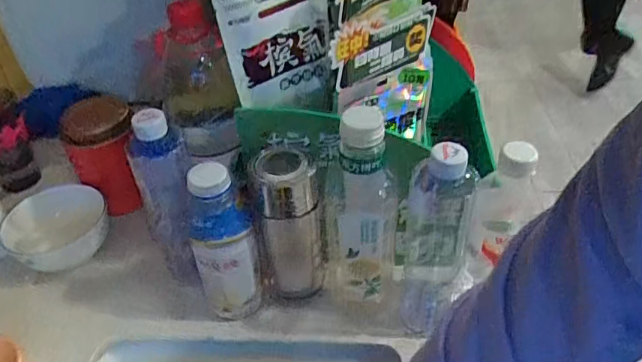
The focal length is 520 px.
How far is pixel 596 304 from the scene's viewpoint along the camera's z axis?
24.5 centimetres

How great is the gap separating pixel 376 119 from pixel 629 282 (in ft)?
0.88

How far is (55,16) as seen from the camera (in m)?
0.91

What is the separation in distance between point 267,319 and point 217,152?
19.5 centimetres

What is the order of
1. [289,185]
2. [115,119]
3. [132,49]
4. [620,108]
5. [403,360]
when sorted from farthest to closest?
[620,108] → [132,49] → [115,119] → [403,360] → [289,185]

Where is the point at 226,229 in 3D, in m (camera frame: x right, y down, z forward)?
(-0.094, 0.048, 0.518)

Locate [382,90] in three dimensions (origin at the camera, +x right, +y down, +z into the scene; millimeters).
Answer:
(62, -91, 526)

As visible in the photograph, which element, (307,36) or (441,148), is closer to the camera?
(441,148)

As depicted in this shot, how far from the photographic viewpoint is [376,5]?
53.1 cm

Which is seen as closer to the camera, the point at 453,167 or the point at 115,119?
the point at 453,167

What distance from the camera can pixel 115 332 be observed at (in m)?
0.59

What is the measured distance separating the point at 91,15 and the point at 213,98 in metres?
0.50

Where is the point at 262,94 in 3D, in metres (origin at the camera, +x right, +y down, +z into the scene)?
(-0.061, -0.092, 0.551)

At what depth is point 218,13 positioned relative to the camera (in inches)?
19.24

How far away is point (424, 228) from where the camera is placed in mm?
592

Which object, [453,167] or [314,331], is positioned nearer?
[453,167]

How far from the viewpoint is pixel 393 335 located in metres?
0.58

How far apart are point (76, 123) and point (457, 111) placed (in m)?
0.55

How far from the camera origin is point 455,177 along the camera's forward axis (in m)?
0.46

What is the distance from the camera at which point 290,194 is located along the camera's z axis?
1.656 feet

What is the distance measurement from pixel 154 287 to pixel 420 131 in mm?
364

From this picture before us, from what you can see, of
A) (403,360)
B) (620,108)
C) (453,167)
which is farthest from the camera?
(620,108)

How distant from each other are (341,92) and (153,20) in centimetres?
53.5
